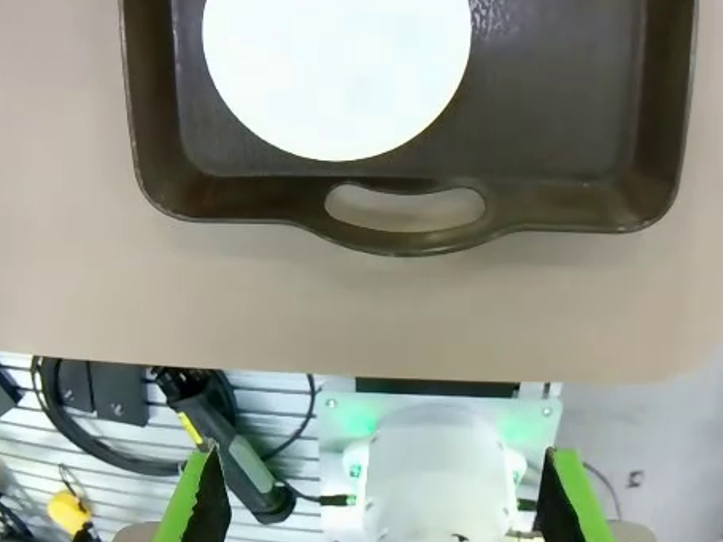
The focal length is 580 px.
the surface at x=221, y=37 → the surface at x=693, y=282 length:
11.6 in
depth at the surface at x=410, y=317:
13.4 in
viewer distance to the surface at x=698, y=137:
11.0 in
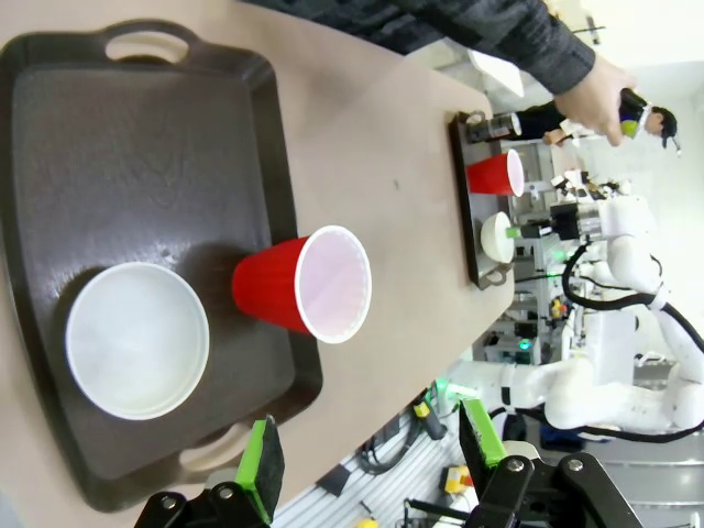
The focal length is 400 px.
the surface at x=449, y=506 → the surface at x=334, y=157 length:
40.6 in
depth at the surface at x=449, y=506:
39.8 in
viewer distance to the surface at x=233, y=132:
14.9 in
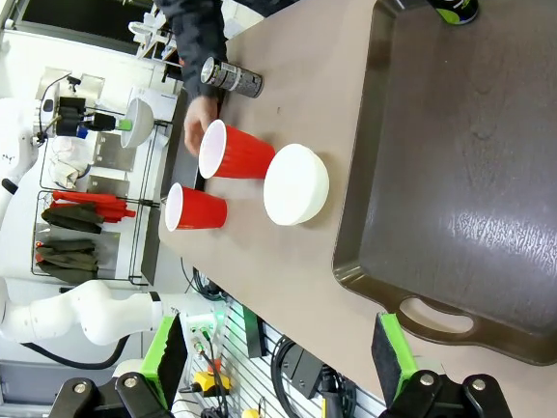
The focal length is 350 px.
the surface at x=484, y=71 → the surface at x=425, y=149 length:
4.3 in
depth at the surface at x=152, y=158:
156.6 in
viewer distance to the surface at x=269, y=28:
26.6 in
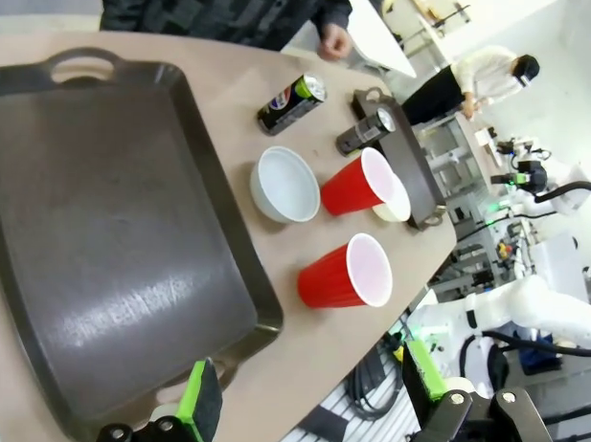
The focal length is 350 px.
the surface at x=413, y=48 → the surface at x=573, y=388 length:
183.0 in
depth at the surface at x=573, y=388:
97.4 in
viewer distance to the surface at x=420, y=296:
40.8 in
